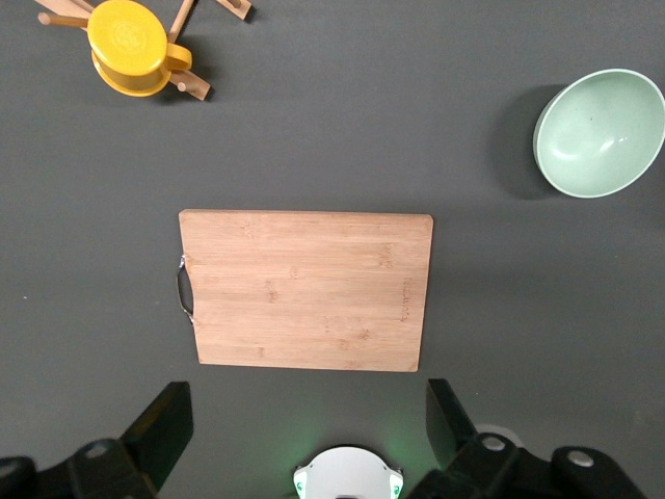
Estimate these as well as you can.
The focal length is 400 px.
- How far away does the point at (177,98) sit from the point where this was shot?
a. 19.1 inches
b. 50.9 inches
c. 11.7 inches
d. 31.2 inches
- a. 19.1 inches
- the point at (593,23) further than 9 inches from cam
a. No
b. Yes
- b. Yes
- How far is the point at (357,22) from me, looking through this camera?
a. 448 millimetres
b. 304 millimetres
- a. 448 millimetres
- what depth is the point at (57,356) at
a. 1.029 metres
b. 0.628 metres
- b. 0.628 metres
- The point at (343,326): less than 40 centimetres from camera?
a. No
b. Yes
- a. No
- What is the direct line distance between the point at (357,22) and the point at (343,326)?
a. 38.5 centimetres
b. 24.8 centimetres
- a. 38.5 centimetres
